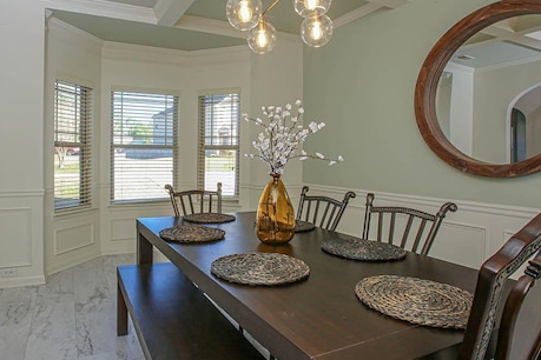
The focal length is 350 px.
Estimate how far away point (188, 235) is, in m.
2.02
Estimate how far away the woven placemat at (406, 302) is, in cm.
112.3
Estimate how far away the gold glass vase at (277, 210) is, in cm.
189.4
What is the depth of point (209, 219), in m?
2.56
